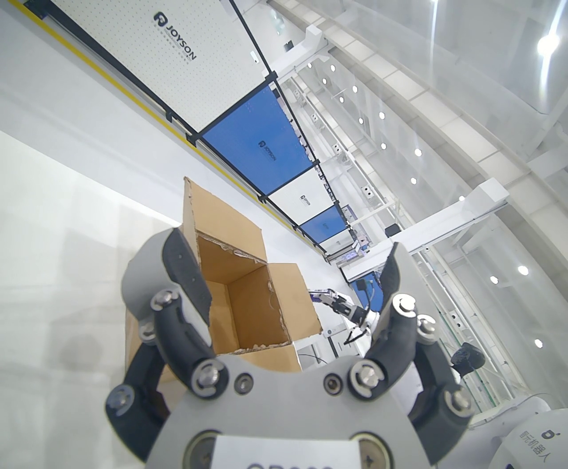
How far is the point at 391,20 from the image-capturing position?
4503 millimetres

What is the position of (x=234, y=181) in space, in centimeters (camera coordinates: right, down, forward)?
(-74.5, -74.0, 293.2)

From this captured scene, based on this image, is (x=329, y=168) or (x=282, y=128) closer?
(x=282, y=128)

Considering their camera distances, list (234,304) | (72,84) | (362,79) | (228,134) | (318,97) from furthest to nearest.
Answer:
(318,97)
(362,79)
(228,134)
(72,84)
(234,304)

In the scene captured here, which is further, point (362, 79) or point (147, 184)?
point (362, 79)

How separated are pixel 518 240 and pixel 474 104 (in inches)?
118.86

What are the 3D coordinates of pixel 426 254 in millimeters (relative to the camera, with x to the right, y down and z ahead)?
(4395, 641, 6681)

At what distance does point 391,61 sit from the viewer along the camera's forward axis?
206.69 inches

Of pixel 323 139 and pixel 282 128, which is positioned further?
pixel 323 139

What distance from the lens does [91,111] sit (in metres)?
1.264

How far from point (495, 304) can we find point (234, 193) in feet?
23.655

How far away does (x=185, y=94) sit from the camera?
6.440ft

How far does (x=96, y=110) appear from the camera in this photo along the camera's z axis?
4.280 ft

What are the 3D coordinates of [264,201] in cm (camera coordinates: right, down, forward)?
(-41.6, -57.1, 363.8)

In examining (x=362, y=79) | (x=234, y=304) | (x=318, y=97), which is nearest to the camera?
(x=234, y=304)

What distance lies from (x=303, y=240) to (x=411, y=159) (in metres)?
3.964

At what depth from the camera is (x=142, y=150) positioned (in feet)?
5.059

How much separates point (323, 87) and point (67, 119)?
7872 millimetres

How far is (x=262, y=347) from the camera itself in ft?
1.428

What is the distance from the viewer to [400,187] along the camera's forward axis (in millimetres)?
6558

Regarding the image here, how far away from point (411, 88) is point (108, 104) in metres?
6.196

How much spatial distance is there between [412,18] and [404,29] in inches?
12.15

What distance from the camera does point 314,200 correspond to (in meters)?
4.001
